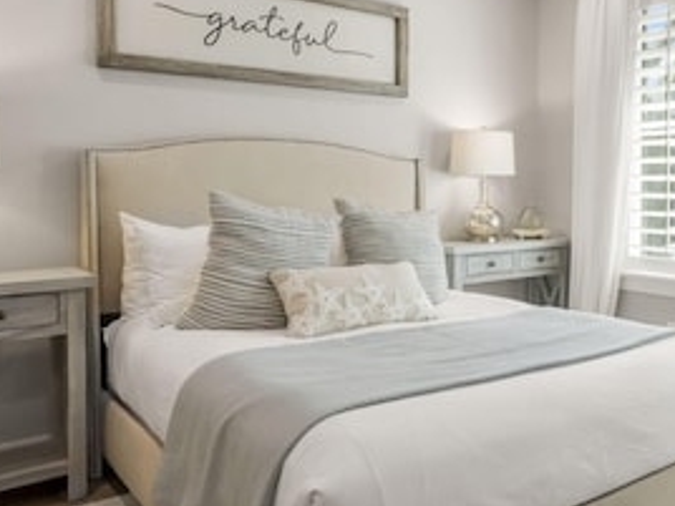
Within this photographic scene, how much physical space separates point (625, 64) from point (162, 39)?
2425mm

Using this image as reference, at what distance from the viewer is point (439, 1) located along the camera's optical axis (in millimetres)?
4237

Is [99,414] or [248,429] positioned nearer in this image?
[248,429]

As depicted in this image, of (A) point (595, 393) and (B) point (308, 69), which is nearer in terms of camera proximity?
(A) point (595, 393)

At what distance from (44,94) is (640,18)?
119 inches

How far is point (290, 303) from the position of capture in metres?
2.82

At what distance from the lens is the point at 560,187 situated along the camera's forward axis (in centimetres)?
456

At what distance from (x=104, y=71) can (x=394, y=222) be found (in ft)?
4.66

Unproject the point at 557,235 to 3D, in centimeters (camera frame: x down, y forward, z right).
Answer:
(-11, 454, 143)

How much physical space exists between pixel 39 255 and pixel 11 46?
0.86m

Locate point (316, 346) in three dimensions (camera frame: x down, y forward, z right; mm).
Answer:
(292, 2486, -45)

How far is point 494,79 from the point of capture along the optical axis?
4.49 metres

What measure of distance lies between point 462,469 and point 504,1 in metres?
3.58

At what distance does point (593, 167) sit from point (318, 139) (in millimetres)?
1605

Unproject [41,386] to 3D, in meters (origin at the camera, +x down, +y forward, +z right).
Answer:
(0.52, 3.41, -1.15)

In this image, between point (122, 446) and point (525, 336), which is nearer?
point (525, 336)

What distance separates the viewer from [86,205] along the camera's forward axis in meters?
3.32

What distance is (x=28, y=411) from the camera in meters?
3.40

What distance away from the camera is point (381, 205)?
404 centimetres

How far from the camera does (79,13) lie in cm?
337

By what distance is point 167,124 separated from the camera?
141 inches

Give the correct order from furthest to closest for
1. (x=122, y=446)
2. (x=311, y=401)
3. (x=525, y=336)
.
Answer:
(x=122, y=446) → (x=525, y=336) → (x=311, y=401)

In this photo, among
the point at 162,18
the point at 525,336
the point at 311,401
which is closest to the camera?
the point at 311,401
